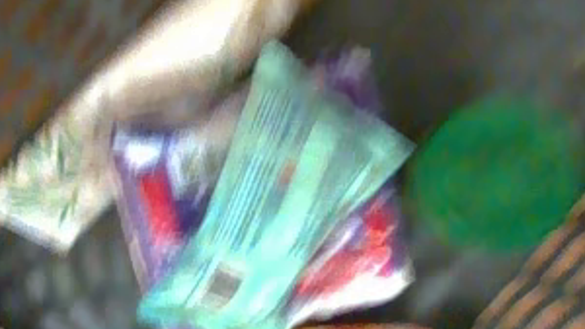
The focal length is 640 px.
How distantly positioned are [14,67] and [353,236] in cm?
16.8

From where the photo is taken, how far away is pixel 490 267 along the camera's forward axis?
350 mm

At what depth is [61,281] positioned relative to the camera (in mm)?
365

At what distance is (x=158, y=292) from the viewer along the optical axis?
261 mm

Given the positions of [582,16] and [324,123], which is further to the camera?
[582,16]

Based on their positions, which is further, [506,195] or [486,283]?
[486,283]

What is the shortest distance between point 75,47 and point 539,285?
247 millimetres

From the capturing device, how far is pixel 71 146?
312 millimetres

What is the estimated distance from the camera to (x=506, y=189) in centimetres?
27.6

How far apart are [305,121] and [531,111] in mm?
98

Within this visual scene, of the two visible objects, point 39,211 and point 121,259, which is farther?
point 121,259

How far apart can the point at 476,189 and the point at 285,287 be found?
0.092 metres

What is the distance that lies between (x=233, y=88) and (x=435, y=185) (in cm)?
11.9

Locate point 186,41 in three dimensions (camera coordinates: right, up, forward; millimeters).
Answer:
(-54, 63, 320)

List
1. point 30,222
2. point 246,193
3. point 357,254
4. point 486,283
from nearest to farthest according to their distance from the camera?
point 246,193, point 357,254, point 30,222, point 486,283

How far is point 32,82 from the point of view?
276 millimetres

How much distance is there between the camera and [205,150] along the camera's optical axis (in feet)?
0.953

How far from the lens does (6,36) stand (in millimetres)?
241

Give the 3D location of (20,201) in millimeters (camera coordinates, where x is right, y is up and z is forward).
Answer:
(-136, -18, 311)

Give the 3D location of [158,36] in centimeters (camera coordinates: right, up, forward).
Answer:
(-6.9, 6.6, 32.1)

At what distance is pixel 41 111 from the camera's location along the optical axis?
29.9cm

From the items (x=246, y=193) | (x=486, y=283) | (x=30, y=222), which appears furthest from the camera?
(x=486, y=283)

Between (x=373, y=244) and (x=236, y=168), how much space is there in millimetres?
80
